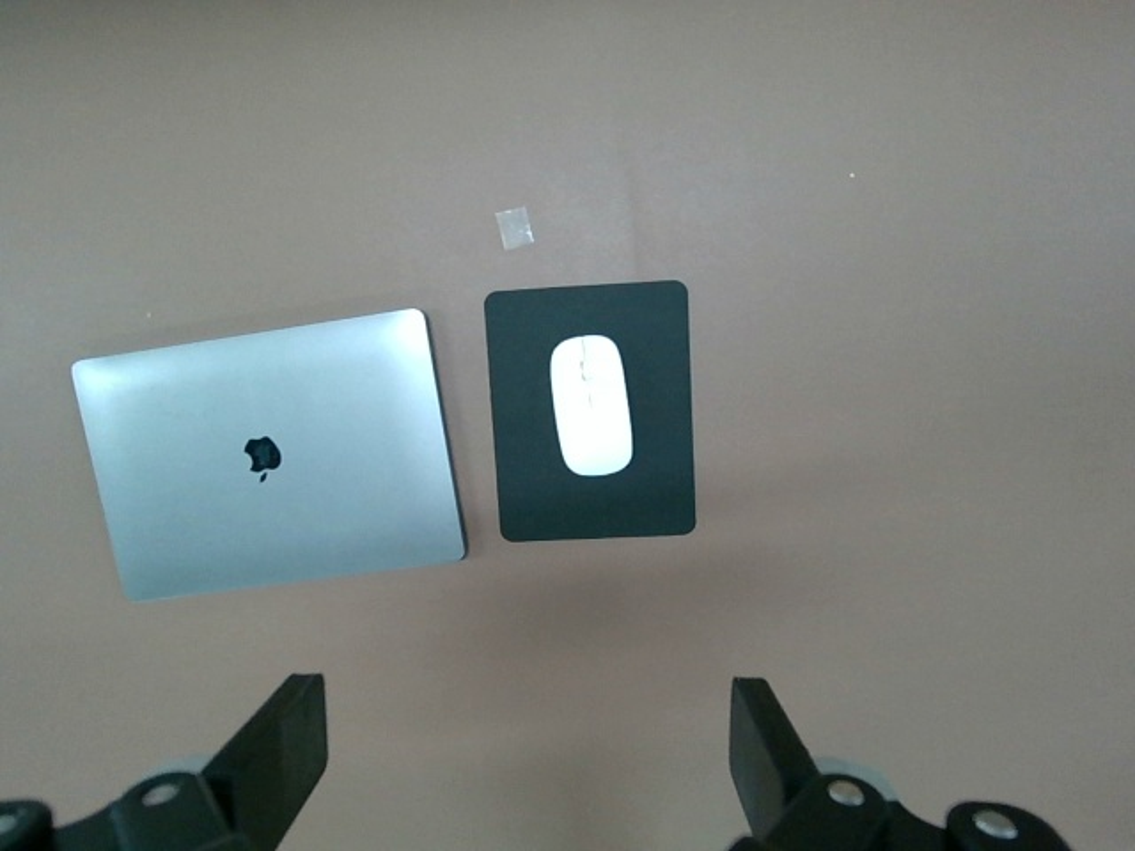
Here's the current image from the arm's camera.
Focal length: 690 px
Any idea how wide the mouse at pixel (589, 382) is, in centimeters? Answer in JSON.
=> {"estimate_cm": 6.0}
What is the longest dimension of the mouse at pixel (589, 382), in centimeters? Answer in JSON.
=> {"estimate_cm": 11.5}
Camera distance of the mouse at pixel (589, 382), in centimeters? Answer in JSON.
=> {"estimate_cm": 55.2}
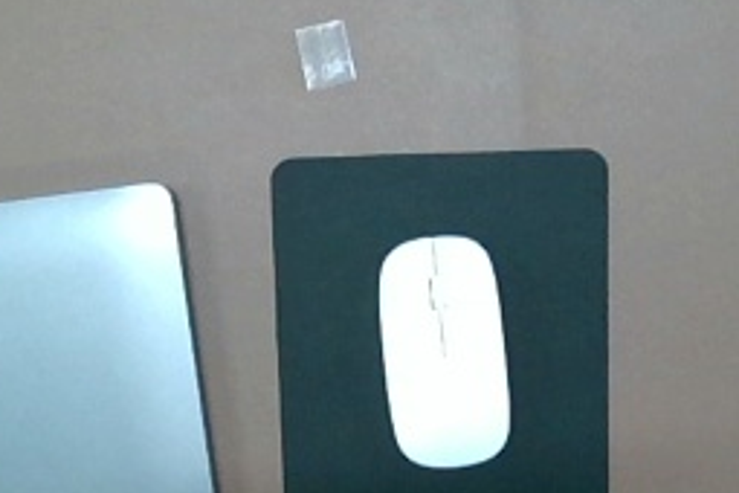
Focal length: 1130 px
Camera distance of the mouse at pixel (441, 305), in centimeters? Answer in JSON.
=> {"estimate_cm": 54.8}
